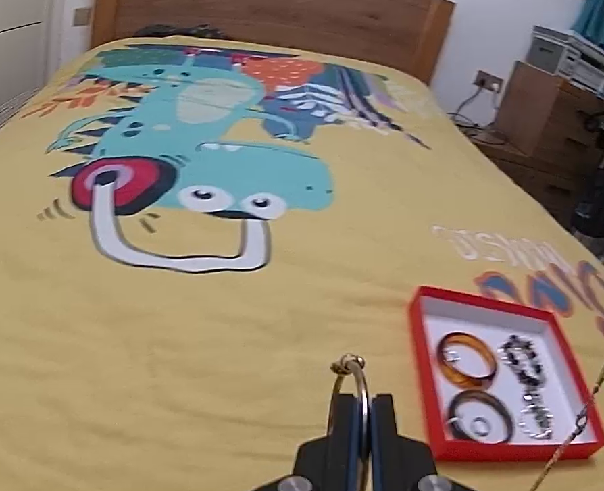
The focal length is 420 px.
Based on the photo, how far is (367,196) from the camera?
28.83 inches

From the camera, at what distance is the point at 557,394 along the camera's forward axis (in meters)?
0.400

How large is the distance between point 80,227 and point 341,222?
0.387 metres

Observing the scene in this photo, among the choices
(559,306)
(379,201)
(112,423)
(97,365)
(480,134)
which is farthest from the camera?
(480,134)

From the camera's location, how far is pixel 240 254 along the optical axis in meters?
0.521

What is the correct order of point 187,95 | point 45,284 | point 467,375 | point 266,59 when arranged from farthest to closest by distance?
point 266,59, point 187,95, point 45,284, point 467,375

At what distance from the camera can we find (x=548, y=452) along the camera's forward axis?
31.1 cm

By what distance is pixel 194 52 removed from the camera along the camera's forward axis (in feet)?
4.370

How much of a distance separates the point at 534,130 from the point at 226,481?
1945 millimetres

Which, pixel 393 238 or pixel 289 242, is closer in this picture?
pixel 289 242

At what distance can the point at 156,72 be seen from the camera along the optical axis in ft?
4.028

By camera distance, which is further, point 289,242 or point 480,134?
point 480,134

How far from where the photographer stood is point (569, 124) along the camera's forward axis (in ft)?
5.246

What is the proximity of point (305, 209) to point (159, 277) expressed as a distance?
0.260 metres

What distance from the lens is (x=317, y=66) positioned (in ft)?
4.574

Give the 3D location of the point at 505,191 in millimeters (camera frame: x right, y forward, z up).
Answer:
(512, 969, 150)

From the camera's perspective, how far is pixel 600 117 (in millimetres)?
1424

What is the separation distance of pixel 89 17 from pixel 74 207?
151.3 cm

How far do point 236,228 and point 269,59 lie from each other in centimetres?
103.7

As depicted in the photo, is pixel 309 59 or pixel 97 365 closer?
pixel 97 365

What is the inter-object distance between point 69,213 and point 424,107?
1.235 meters

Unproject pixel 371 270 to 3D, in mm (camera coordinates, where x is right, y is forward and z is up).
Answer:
(90, 533, -32)

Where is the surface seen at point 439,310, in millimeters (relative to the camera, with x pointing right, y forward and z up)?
(165, 475, -77)
